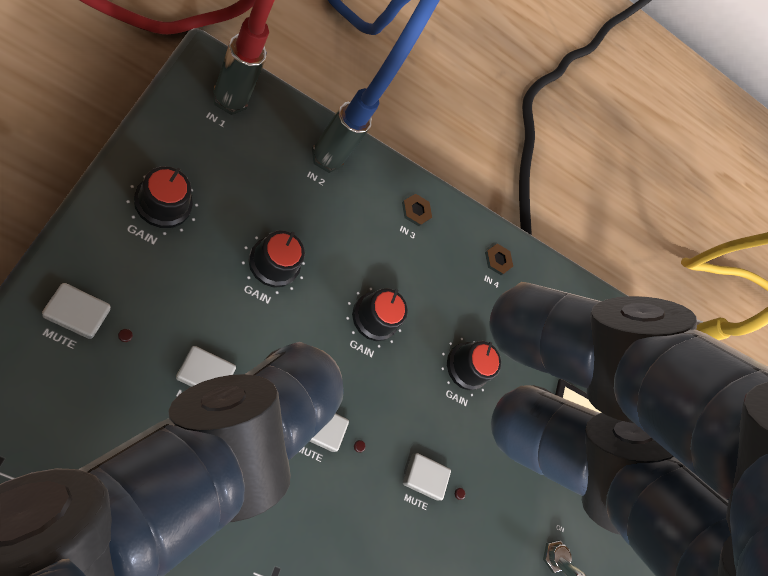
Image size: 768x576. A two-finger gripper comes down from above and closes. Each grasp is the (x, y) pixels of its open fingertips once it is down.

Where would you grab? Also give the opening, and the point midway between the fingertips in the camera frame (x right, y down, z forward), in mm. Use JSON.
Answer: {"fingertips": [[102, 185], [220, 219]], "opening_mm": 40, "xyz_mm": [-77, -30, 214]}

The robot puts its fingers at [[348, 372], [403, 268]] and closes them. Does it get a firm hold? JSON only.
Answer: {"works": true}

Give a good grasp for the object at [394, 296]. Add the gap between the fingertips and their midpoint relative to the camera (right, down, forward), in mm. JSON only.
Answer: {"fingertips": [[347, 272], [404, 360]], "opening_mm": 40, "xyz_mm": [-3, 11, 236]}

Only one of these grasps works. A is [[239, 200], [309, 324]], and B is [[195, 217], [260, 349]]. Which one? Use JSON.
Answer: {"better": "A", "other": "misses"}

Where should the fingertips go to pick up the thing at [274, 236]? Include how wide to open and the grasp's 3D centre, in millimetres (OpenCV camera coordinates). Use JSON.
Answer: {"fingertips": [[229, 229], [317, 296]], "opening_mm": 40, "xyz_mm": [-40, -9, 224]}

